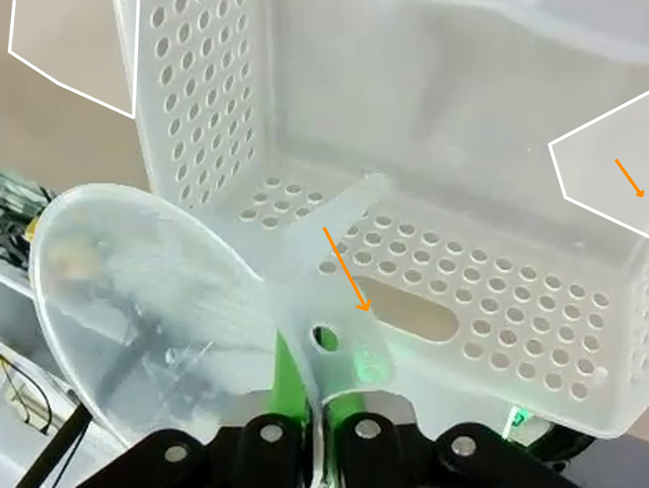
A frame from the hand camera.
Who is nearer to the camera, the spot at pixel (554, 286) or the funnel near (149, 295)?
the funnel near (149, 295)

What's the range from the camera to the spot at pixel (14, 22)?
roughly 33.0 cm

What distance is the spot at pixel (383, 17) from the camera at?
roughly 22.9 cm

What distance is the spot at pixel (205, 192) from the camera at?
roughly 26.9 cm

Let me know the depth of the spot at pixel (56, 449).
roughly 63.2 cm

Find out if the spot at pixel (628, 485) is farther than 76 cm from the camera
yes

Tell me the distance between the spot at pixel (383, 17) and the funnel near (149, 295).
roughly 14.1 cm

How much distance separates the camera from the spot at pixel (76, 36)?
roughly 31.5 cm

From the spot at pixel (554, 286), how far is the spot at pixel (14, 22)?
roughly 34.7 cm

